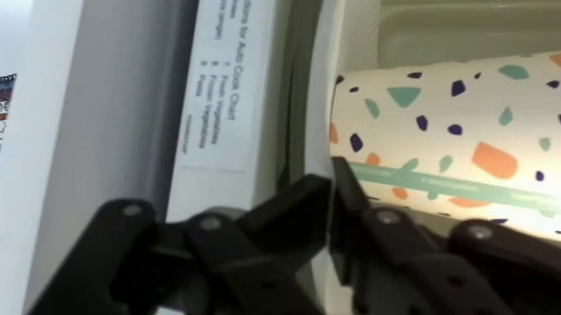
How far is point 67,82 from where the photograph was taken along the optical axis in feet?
0.521

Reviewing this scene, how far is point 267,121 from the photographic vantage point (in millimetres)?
199

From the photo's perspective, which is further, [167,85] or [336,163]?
[167,85]

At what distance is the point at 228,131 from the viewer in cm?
19.3

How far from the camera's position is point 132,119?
0.198 meters

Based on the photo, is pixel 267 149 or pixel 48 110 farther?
pixel 267 149

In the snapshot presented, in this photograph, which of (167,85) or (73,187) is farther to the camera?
(167,85)

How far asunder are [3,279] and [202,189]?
6.9cm

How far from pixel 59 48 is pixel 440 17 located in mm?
388

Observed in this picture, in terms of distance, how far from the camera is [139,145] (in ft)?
0.670

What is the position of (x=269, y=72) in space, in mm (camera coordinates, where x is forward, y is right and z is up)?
(199, -4, 31)

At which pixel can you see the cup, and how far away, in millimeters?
[482, 141], 233 millimeters

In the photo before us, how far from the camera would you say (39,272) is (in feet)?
0.498

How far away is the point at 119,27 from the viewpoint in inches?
7.25

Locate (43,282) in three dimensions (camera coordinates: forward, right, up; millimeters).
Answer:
(154, -68, -36)

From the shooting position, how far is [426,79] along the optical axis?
0.813 feet

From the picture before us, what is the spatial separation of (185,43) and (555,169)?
0.500 ft

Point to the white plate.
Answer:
(358, 22)
